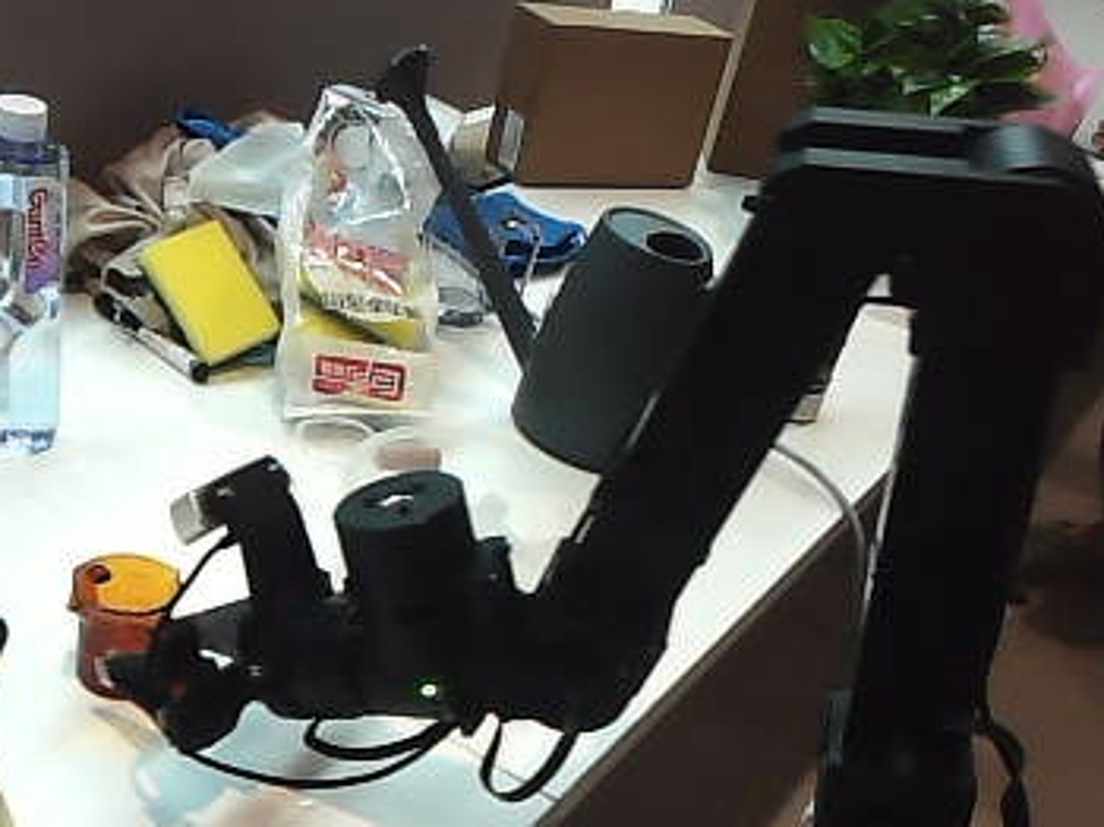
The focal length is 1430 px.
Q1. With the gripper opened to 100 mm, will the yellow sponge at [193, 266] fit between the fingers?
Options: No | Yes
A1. Yes

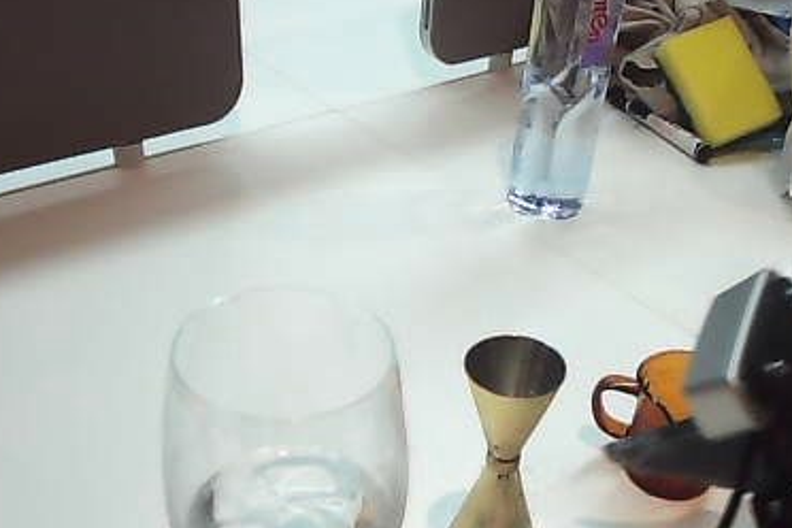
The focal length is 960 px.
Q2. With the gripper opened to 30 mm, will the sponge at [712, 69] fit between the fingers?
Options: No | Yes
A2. No

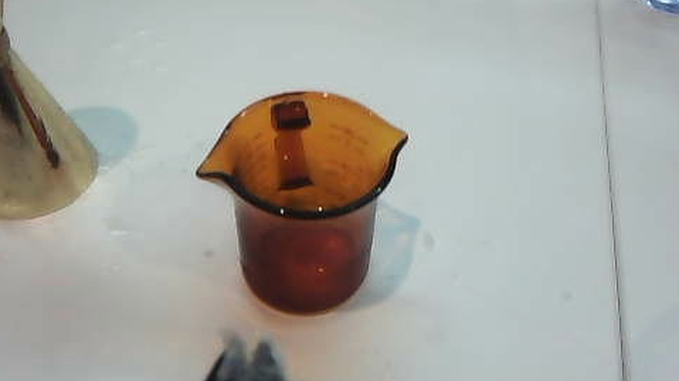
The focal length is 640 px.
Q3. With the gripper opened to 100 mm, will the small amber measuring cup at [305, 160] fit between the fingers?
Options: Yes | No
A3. Yes

